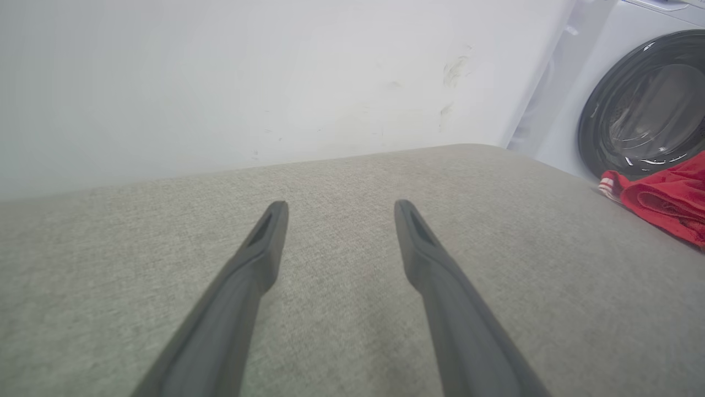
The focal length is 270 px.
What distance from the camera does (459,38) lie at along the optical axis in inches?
21.72

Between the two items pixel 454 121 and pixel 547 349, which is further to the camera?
pixel 454 121

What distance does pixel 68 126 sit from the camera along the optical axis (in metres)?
0.275

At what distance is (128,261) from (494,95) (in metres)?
0.821

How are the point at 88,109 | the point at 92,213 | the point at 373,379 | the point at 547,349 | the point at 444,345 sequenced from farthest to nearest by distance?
1. the point at 88,109
2. the point at 92,213
3. the point at 547,349
4. the point at 373,379
5. the point at 444,345

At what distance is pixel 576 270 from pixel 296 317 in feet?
0.573

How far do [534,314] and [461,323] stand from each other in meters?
0.104

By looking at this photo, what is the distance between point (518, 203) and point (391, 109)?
0.364m

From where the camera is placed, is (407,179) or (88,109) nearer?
(407,179)

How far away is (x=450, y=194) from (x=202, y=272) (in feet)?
0.623

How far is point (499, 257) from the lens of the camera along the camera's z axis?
16.5cm

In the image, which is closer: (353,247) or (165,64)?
(353,247)

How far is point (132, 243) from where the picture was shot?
0.434ft

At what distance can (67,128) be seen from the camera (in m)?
0.275

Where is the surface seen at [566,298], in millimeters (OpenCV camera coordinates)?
(119, 60, 145)

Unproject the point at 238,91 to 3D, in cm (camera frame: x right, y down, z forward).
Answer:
(-15.2, -13.2, 36.3)

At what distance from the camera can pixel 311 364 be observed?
0.318 ft

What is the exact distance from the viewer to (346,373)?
0.096 m

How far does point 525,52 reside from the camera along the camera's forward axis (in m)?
0.697

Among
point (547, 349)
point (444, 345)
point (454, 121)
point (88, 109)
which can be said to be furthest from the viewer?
point (454, 121)

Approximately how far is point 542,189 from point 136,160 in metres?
0.465

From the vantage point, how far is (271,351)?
0.323 feet

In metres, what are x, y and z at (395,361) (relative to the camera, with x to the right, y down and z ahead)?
(0.017, 0.066, 0.102)
